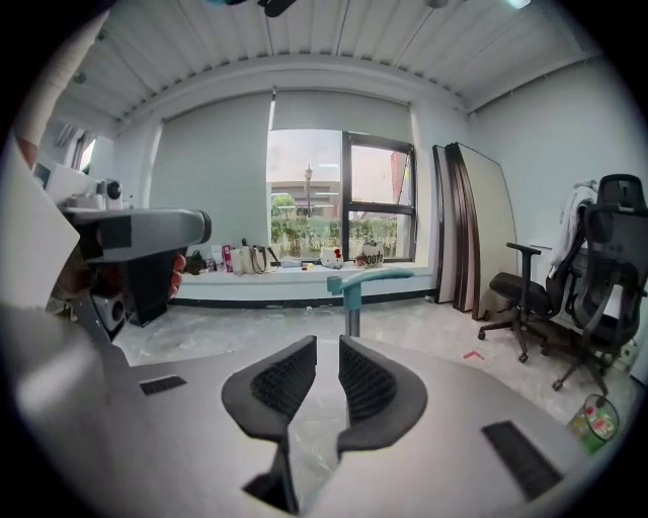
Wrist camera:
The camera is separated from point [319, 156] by 1.623 meters.
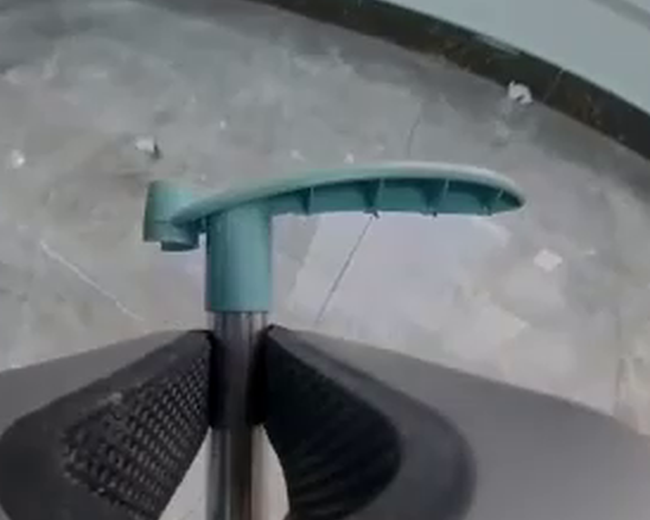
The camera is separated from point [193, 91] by 0.572 meters.
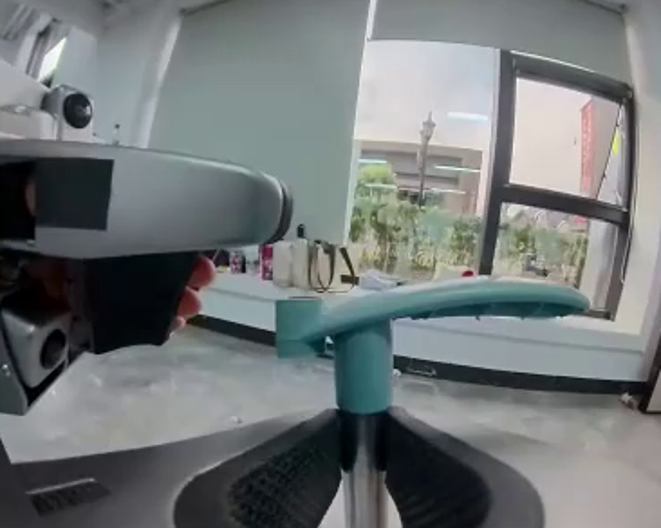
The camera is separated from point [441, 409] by 1.080 meters.
